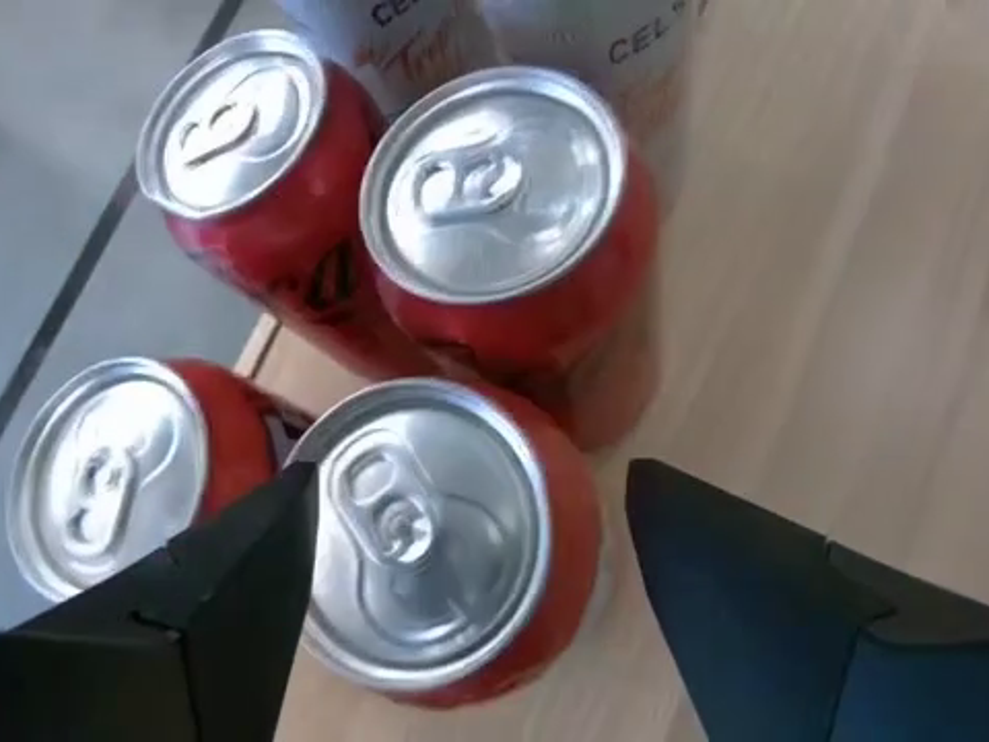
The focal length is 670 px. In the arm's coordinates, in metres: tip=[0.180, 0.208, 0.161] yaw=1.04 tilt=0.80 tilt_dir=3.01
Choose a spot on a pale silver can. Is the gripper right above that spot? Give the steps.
Pale silver can: at (406, 44)
Going straight down, the gripper lands at: (481, 493)
Error right in the image ~ -0.029 m
Error up in the image ~ 0.148 m
Image right, in the arm's axes = (cos(yaw), sin(yaw)) = (cos(1.04), sin(1.04)) = (0.506, 0.862)
Image up, in the arm's axes = (-sin(yaw), cos(yaw)) = (-0.862, 0.506)
Move = error right * image right + error up * image up = -0.029 * (0.506, 0.862) + 0.148 * (-0.862, 0.506) = (-0.142, 0.050) m
Target = tip + move = (0.180, 0.208) + (-0.142, 0.050) = (0.038, 0.258) m
Length of the move = sqrt((-0.142)**2 + 0.050**2) = 0.151 m
Lined up (within 0.02 m)? 0.151 >= 0.02, so no
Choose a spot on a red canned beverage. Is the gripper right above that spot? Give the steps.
Red canned beverage: at (507, 205)
Going straight down, the gripper lands at: (481, 493)
Error right in the image ~ 0.006 m
Error up in the image ~ 0.058 m
Image right, in the arm's axes = (cos(yaw), sin(yaw)) = (cos(1.04), sin(1.04)) = (0.506, 0.862)
Image up, in the arm's axes = (-sin(yaw), cos(yaw)) = (-0.862, 0.506)
Move = error right * image right + error up * image up = 0.006 * (0.506, 0.862) + 0.058 * (-0.862, 0.506) = (-0.047, 0.035) m
Target = tip + move = (0.180, 0.208) + (-0.047, 0.035) = (0.133, 0.243) m
Length of the move = sqrt((-0.047)**2 + 0.035**2) = 0.059 m
Lined up (within 0.02 m)? 0.059 >= 0.02, so no
